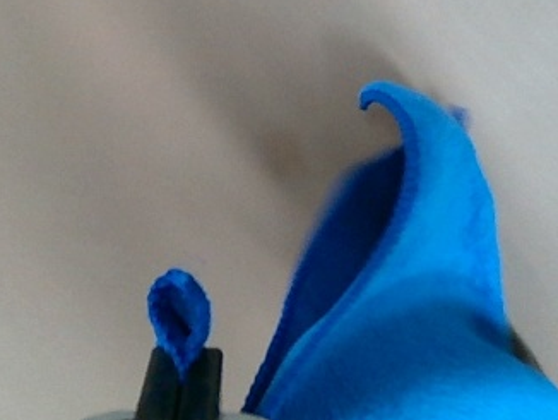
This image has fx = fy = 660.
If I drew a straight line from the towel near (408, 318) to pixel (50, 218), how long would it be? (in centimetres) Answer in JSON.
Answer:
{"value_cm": 29.8}
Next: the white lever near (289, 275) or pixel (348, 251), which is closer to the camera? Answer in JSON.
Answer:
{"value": null}
